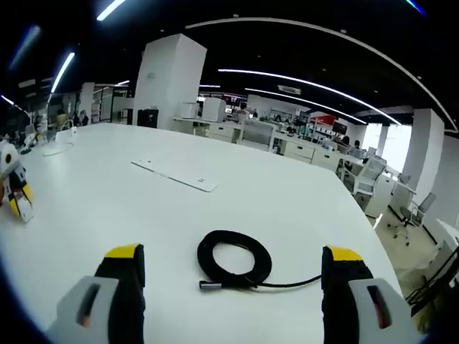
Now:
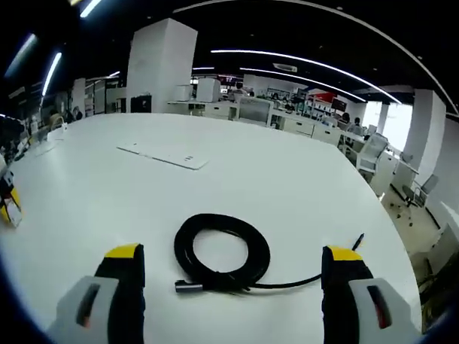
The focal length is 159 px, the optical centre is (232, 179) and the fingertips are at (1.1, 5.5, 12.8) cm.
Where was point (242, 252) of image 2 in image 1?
[250, 260]
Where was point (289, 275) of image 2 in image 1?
[287, 278]
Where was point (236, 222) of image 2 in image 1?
[245, 238]
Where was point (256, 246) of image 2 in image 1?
[260, 256]
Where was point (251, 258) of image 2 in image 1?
[257, 265]
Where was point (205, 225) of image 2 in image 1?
[220, 239]
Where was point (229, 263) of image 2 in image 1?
[241, 268]
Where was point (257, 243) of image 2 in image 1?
[261, 254]
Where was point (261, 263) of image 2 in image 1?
[265, 269]
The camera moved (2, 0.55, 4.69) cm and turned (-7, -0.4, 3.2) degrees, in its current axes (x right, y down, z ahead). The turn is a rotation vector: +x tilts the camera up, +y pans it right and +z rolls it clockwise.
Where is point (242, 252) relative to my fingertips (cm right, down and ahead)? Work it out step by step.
In image 1: (250, 260)
Lens distortion: too large to triangulate
Depth by eye ≈ 15.7 cm
Right of the camera ≈ 1.0 cm
Down from the camera ≈ 7.8 cm
From the fingertips = (right, down, depth) - fingertips = (1.0, 7.8, 15.7) - (1.1, 5.5, 12.8) = (-0.1, 2.3, 2.9) cm
Would closing now pinch that exact spot? no
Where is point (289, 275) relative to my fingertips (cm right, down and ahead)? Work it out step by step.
In image 1: (287, 278)
Lens distortion: too large to triangulate
Depth by eye ≈ 13.3 cm
Right of the camera ≈ 5.7 cm
Down from the camera ≈ 9.7 cm
From the fingertips = (right, down, depth) - fingertips = (5.7, 9.7, 13.3) - (1.1, 5.5, 12.8) = (4.6, 4.2, 0.5) cm
Would closing now pinch that exact spot? no
